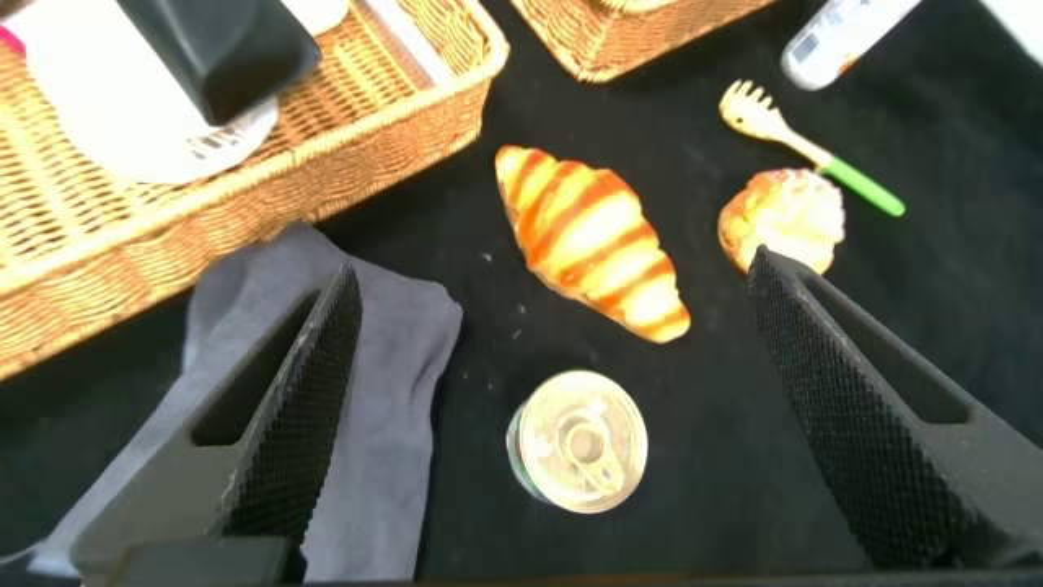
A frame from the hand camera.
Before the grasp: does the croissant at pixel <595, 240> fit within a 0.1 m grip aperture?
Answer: yes
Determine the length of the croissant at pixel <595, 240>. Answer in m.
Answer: roughly 0.125 m
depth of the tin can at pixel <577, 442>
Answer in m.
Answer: roughly 0.256 m
